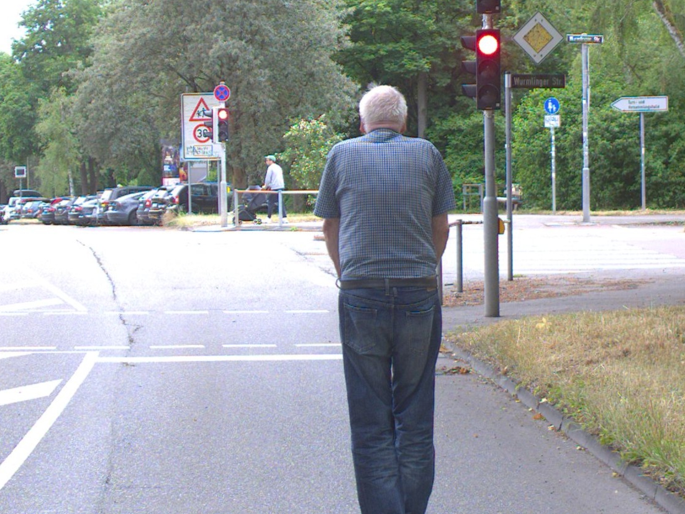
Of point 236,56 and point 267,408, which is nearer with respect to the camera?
point 267,408

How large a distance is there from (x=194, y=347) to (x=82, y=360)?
1748mm

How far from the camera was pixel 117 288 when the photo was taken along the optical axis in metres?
29.3

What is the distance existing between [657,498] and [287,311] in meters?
14.6

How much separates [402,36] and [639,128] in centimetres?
1980

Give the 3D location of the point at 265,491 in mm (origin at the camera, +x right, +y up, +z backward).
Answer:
(-395, -1190, -10902)

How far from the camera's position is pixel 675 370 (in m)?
13.5

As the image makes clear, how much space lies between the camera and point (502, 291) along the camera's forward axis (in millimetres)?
27917

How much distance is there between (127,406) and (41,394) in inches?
41.6

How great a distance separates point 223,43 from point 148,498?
51451 mm

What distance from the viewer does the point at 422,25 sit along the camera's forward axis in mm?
71980

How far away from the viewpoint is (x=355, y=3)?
66197 mm

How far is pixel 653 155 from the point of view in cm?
5411

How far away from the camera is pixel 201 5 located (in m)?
65.0

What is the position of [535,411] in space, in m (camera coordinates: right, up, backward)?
(1.34, -1.07, -14.81)

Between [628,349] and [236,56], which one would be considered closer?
[628,349]

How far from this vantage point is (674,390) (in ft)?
42.1

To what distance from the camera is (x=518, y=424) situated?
1382 centimetres

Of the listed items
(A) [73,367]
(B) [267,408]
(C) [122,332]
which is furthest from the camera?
(C) [122,332]

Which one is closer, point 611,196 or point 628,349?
point 628,349

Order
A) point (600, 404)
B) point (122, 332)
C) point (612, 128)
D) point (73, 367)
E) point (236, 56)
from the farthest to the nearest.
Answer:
point (236, 56) → point (612, 128) → point (122, 332) → point (73, 367) → point (600, 404)

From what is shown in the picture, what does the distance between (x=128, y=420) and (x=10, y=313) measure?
35.4 ft

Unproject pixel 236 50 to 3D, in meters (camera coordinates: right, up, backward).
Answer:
(-3.02, 5.87, -60.80)
